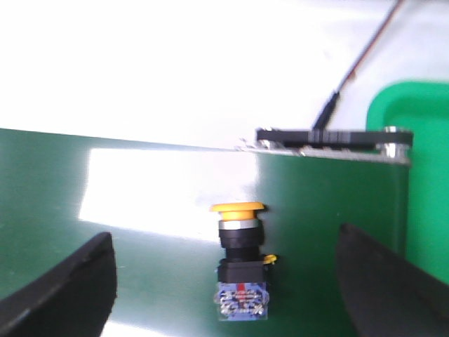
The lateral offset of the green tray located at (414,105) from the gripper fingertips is 16.1 centimetres to the right.
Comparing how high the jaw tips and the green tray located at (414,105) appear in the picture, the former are lower.
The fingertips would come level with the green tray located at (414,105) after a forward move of 20.1 centimetres.
